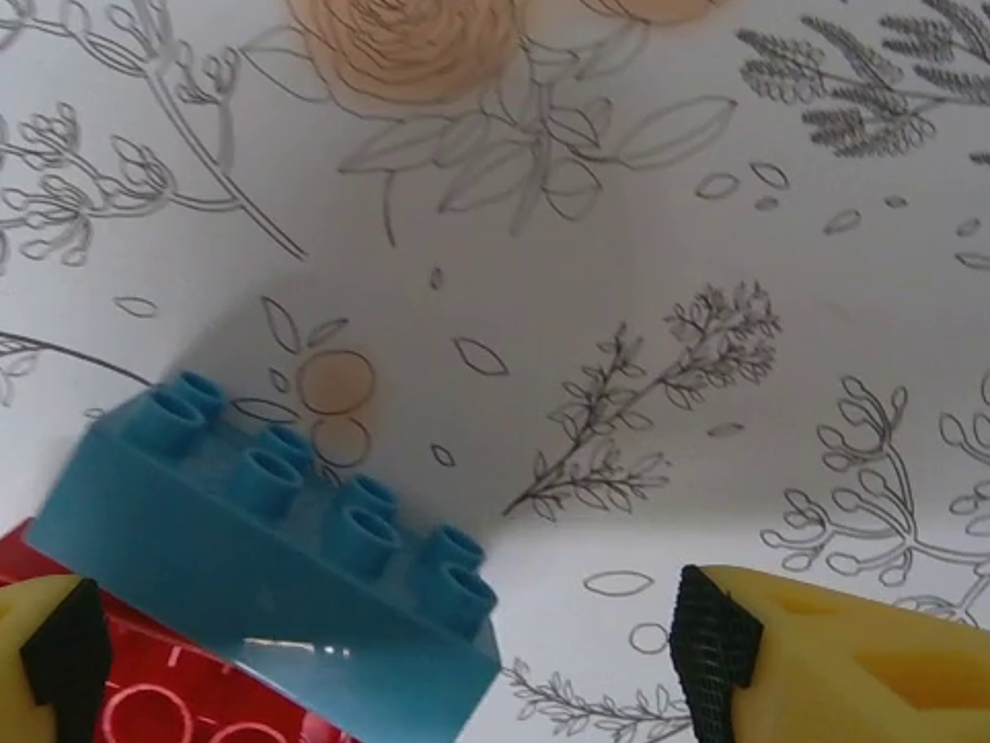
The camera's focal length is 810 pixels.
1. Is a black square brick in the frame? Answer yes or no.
no
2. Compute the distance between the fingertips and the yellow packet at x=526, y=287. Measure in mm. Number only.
not in the image
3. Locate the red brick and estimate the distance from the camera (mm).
x=192, y=715, 117mm
